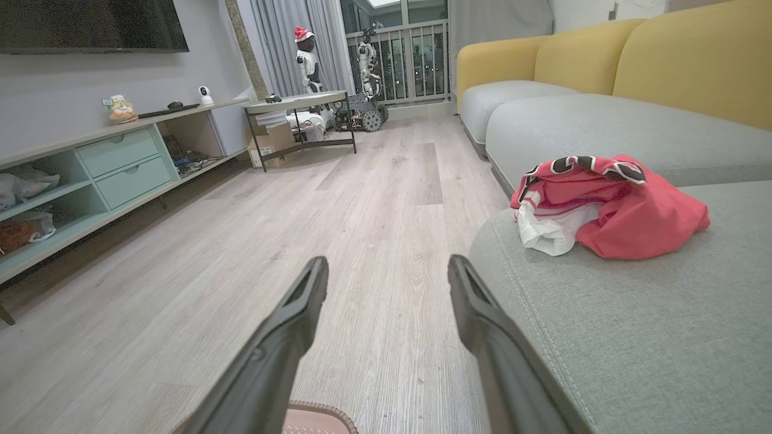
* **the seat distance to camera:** 10.7 inches
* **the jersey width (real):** 4.4 inches
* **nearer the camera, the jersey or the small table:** The jersey
